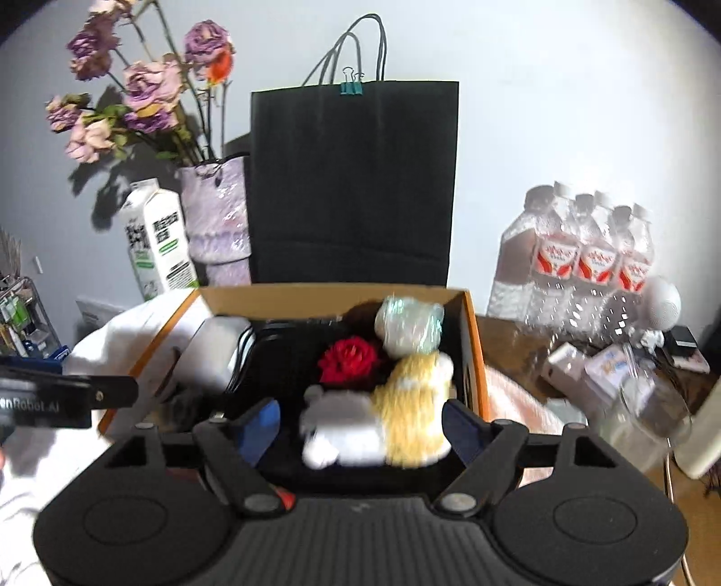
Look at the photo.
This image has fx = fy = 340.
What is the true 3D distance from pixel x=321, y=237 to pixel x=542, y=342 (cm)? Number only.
34.3
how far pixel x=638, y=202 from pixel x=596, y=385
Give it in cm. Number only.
27.4
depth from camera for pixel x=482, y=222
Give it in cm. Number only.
42.9
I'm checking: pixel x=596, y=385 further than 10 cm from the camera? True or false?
True
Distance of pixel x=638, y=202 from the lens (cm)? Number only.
32.2
